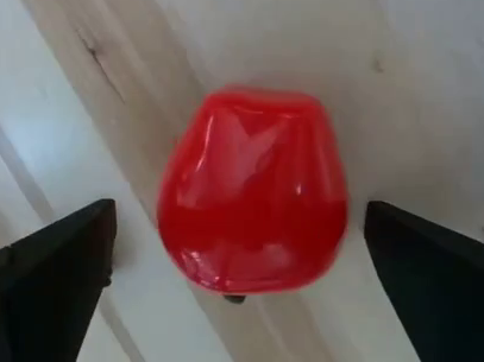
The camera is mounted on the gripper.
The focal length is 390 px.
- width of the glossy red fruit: 1.9 inches
